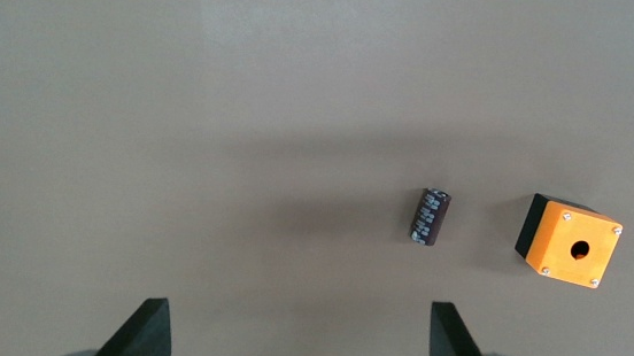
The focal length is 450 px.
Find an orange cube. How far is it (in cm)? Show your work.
Location: (571, 241)
Endpoints: (553, 278), (579, 207)
Size in pixels = √((579 − 553)² + (278 − 207)²) = 76 px
True size ≈ 8.2 cm
Depth = focal length × true size / size in pixels = 450 × 8.2 / 76 = 48.6 cm
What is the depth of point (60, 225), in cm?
52.3
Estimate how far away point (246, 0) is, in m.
0.476
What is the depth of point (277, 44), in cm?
48.6
